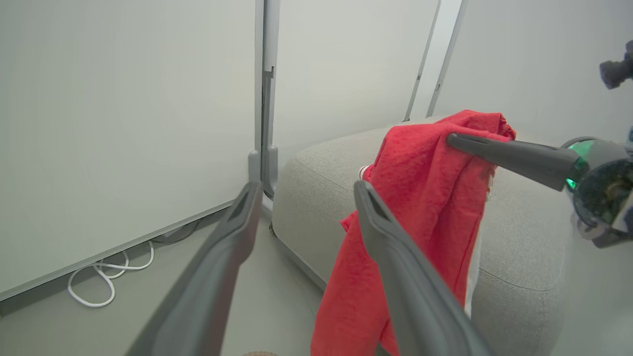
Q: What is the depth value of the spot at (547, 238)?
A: 0.36m
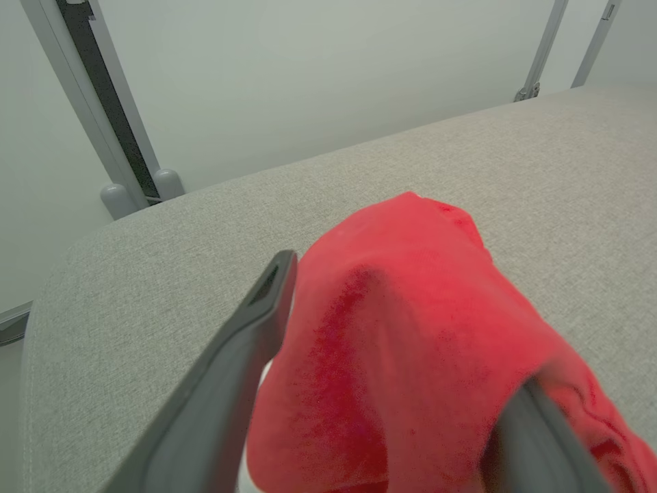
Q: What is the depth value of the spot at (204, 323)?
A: 0.24m
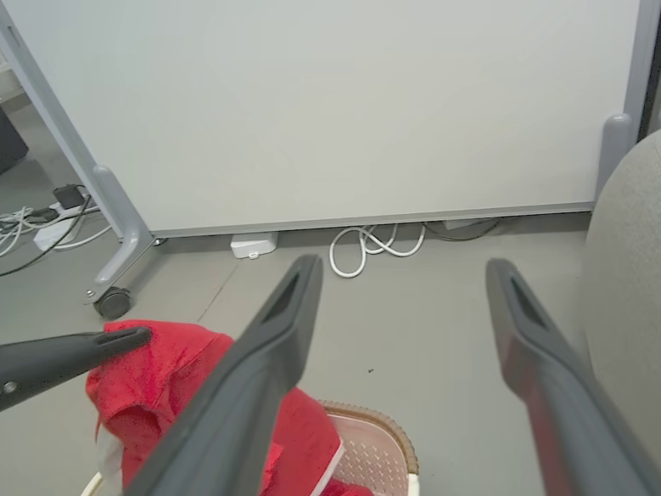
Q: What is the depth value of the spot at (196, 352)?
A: 0.27m
